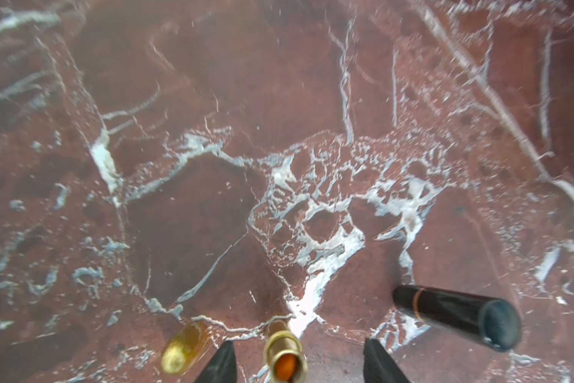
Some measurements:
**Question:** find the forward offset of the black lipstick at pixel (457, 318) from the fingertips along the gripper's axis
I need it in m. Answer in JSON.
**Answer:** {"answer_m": 0.022}

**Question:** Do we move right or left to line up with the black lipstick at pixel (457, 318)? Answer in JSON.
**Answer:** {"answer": "right"}

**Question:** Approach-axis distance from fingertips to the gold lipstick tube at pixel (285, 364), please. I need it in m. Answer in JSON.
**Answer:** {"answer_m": 0.012}

